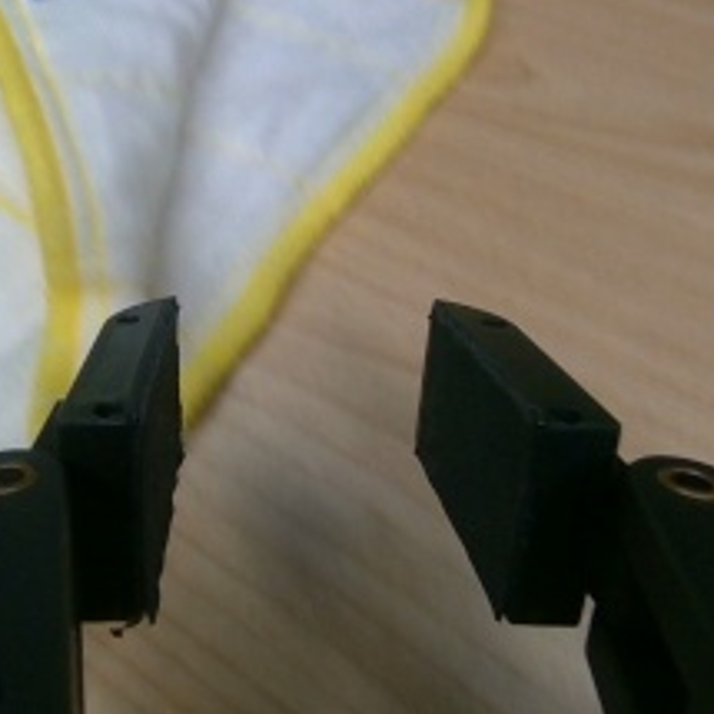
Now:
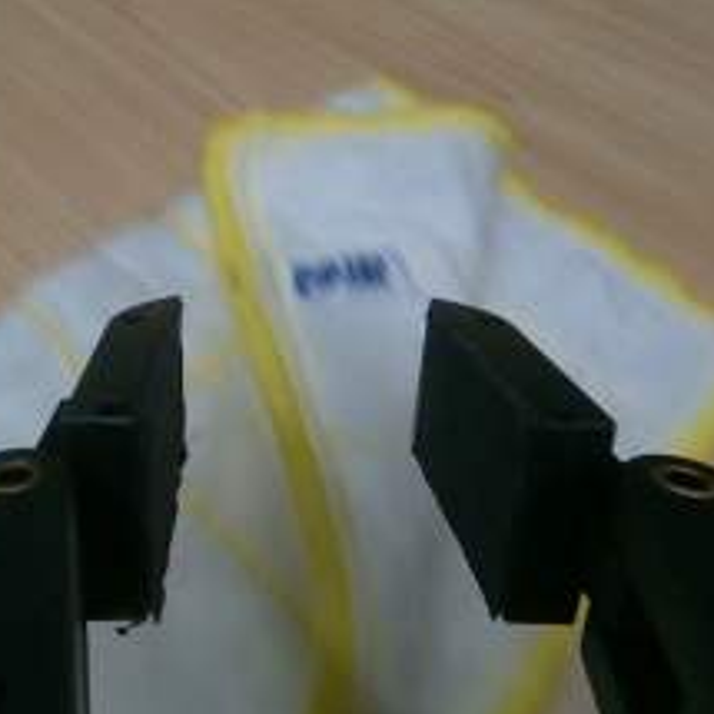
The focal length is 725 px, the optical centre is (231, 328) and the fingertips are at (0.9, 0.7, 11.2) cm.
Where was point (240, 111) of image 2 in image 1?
out of view
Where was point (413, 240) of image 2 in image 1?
out of view
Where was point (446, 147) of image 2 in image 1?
out of view
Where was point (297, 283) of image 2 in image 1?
out of view
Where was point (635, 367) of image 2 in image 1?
[375, 36]
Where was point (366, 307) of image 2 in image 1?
out of view
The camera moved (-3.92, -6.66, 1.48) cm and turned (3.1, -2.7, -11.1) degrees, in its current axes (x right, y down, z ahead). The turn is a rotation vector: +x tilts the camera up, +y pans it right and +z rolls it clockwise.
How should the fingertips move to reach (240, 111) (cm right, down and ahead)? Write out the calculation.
Same point in image 1: out of view, so can't triangulate
Depth: about 22.7 cm
Right of the camera = (x - centre x) * depth / focal length = (240 - 231) * 22.7 / 725 = 0.3 cm
Down from the camera = (y - centre y) * depth / focal length = (111 - 328) * 22.7 / 725 = -6.8 cm
Offset = (right, down, depth) - fingertips = (0.3, -6.8, 22.7) - (0.9, 0.7, 11.2) = (-0.6, -7.5, 11.5) cm
Between the fingers? no
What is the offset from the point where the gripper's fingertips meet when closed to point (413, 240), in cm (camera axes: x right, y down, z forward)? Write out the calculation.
Same point in image 1: out of view, so can't triangulate
Depth: about 18.7 cm
Right of the camera = (x - centre x) * depth / focal length = (413 - 231) * 18.7 / 725 = 4.7 cm
Down from the camera = (y - centre y) * depth / focal length = (240 - 328) * 18.7 / 725 = -2.3 cm
Offset = (right, down, depth) - fingertips = (4.7, -2.3, 18.7) - (0.9, 0.7, 11.2) = (3.8, -3.0, 7.5) cm
Between the fingers? no
